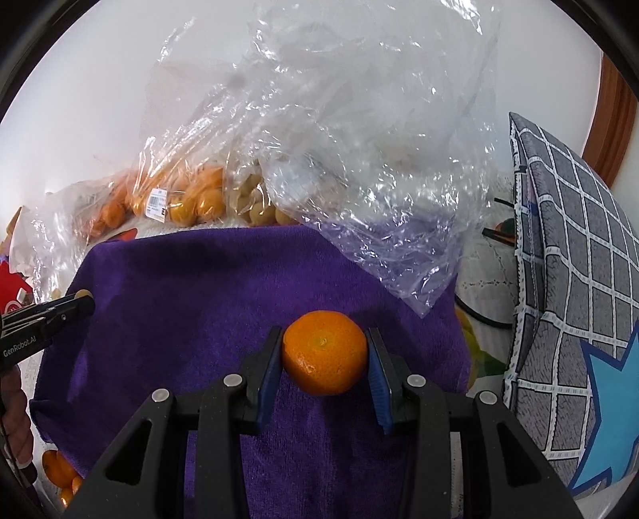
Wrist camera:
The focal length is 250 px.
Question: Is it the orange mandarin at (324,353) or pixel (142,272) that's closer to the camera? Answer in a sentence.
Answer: The orange mandarin at (324,353) is the nearer one.

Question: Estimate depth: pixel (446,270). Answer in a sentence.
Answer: It's about 11.0 cm away.

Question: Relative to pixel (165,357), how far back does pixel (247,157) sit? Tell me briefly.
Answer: Just about 5.6 cm.

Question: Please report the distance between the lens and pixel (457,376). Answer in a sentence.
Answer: It's 8.2 cm away.

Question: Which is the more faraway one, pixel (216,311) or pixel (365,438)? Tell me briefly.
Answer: Pixel (216,311).

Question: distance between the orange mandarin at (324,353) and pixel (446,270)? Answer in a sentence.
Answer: I'd say 7.0 cm.

